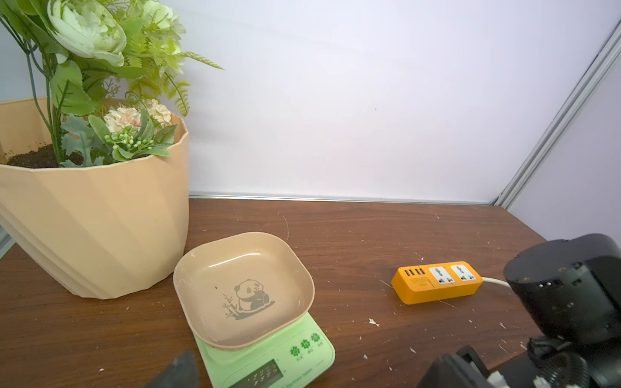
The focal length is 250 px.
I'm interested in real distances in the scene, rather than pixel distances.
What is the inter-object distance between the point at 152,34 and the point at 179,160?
120 mm

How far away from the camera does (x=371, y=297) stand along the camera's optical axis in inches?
15.07

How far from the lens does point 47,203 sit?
21.0 cm

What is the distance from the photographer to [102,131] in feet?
0.755

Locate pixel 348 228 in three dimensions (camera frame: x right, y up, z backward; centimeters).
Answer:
(8.2, -7.1, -52.2)

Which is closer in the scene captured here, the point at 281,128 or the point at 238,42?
the point at 238,42

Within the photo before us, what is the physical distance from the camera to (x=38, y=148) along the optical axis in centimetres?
30.1

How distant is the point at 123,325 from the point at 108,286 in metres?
0.047

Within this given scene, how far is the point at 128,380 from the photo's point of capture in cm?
24.0

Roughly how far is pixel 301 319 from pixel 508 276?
0.221m

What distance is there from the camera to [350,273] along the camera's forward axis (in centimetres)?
41.7

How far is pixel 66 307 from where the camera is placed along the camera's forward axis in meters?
0.290

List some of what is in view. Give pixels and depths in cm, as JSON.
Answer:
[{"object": "orange power strip", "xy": [438, 281], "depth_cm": 39.9}, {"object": "electronic scale", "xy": [267, 359], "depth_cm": 25.9}]

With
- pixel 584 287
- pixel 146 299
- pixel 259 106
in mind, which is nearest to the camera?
pixel 584 287

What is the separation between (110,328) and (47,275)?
12.6 centimetres

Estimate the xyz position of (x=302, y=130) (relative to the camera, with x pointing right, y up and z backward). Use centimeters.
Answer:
(-1.6, 12.1, -53.7)

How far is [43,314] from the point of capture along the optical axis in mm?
280

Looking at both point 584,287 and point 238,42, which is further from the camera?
point 238,42
